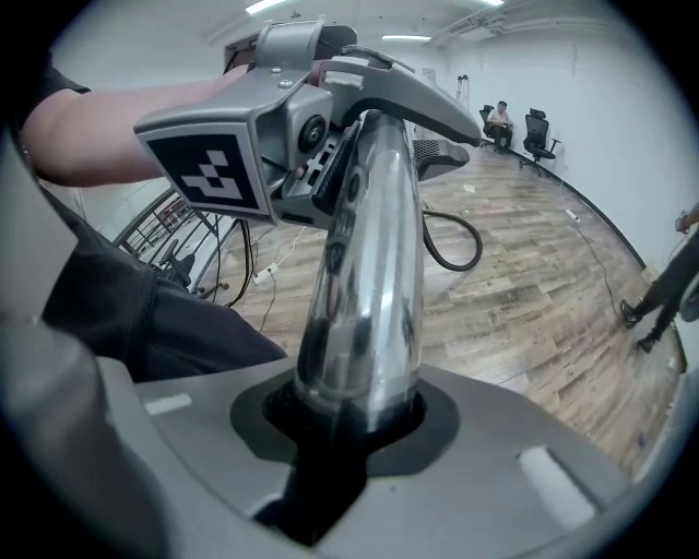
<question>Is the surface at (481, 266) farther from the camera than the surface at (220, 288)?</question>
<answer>Nope.</answer>
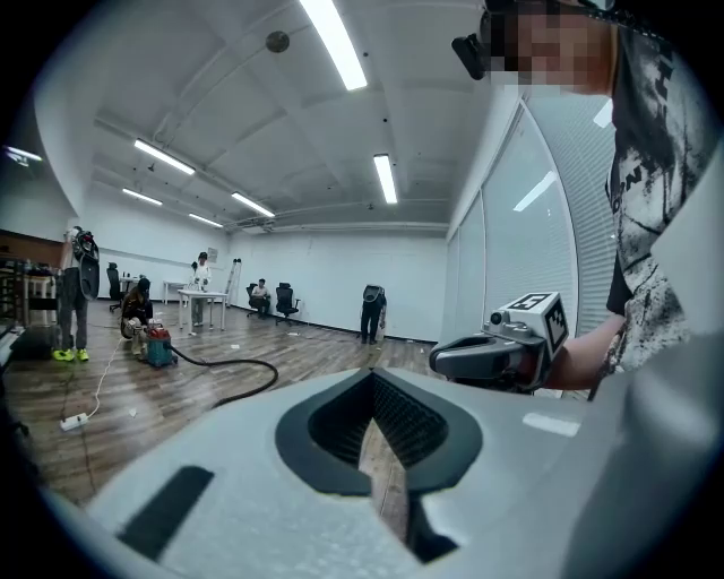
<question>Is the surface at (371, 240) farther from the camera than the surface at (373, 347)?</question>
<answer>Yep.</answer>
